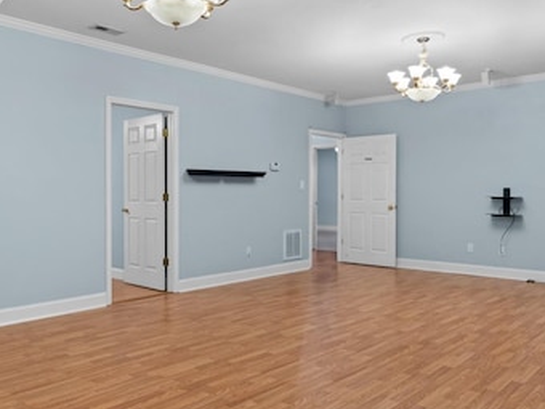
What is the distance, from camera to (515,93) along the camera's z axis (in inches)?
289

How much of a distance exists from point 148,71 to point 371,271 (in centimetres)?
450

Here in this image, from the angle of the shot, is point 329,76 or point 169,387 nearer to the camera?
point 169,387

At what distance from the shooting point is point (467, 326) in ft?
16.0

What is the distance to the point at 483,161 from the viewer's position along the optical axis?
25.1 ft

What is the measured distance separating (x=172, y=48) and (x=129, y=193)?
216cm

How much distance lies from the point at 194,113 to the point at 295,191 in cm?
230

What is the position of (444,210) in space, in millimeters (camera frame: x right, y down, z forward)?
(2633, 86, 8027)

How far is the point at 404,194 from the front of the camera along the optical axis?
8.42 m

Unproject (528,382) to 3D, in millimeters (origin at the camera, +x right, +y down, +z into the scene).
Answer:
(1663, 1158, 3491)

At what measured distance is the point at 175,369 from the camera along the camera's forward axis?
360 cm

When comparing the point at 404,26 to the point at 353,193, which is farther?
the point at 353,193

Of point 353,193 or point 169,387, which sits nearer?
point 169,387

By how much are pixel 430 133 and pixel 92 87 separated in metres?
5.23

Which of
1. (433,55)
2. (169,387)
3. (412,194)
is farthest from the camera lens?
(412,194)

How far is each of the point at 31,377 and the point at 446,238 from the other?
20.8ft

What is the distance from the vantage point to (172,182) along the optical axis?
20.4 ft

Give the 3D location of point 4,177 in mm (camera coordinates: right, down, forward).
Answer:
(-2522, -258, 4627)

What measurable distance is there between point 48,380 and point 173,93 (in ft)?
12.5

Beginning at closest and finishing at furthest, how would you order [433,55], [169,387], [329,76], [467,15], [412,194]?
1. [169,387]
2. [467,15]
3. [433,55]
4. [329,76]
5. [412,194]

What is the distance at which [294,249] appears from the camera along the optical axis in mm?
7990

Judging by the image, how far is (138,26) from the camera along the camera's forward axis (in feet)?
16.1

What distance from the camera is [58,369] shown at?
11.6 feet
